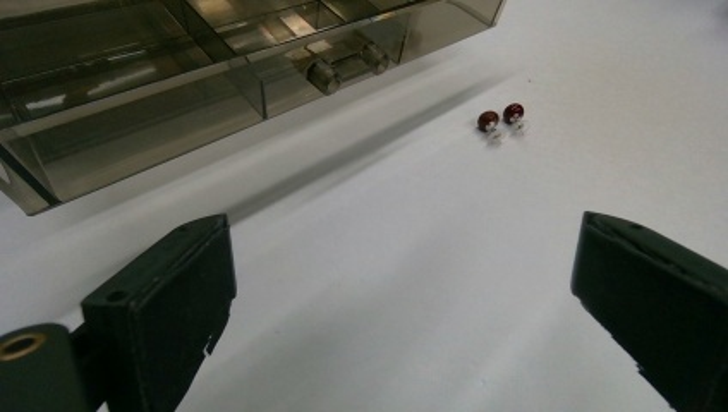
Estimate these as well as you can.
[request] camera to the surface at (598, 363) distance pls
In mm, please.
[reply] Around 132mm.
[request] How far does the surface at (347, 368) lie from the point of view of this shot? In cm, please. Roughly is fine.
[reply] Somewhere near 12cm.
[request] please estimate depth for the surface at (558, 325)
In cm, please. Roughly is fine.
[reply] 14cm or so.
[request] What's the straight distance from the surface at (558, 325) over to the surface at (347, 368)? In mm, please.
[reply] I get 81mm.
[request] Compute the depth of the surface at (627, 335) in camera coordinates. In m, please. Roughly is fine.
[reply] 0.07m or so.
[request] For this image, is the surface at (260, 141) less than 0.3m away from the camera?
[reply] Yes.
